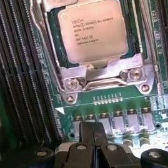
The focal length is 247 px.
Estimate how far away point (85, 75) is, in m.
0.176
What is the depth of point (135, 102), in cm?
18.2
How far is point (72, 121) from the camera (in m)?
0.195
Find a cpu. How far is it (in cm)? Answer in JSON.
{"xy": [94, 30], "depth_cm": 16.5}
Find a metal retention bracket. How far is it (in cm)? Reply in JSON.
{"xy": [137, 22], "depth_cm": 16.3}
